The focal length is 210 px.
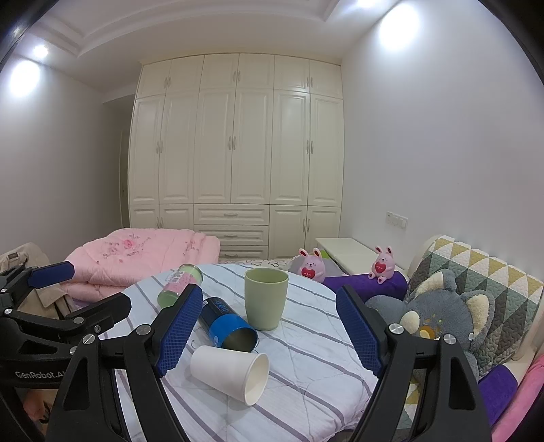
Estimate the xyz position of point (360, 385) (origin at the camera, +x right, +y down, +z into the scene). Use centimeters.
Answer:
(13.3, 21.9, 22.3)

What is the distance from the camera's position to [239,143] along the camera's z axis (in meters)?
1.966

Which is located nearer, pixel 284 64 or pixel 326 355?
pixel 326 355

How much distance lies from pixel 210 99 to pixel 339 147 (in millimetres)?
1467

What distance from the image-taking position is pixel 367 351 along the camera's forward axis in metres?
0.072

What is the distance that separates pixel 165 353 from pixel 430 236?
4.272ft

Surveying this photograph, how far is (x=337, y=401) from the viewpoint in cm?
19.9

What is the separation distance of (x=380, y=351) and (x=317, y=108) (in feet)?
7.766

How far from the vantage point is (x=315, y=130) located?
1.987m

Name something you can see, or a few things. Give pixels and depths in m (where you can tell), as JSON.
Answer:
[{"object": "white side walls", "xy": [396, 32]}, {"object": "round striped quilted table", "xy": [306, 356], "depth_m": 0.287}]

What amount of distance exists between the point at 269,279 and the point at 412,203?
117.1cm

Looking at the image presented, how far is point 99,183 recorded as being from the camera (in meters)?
2.422

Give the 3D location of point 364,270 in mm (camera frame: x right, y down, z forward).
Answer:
(603, 231, 1199)

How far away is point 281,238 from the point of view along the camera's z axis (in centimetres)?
224.0

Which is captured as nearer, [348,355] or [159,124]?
[348,355]

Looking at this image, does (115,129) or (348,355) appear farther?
(115,129)

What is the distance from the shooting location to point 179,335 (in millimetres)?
83

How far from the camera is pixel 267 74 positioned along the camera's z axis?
5.858 feet
